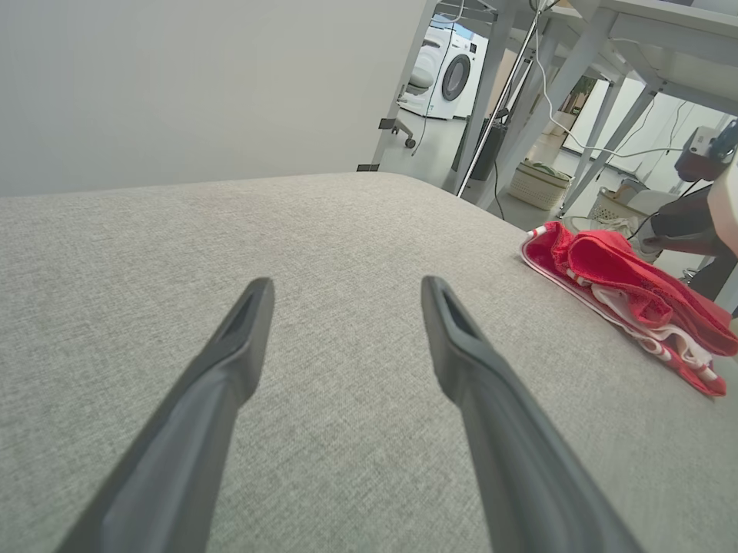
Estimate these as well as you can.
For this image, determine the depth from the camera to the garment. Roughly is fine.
Approximately 320 mm
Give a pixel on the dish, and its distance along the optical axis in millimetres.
I can't tell, because I don't see any dish.
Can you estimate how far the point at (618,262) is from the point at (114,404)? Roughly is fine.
Approximately 356 mm
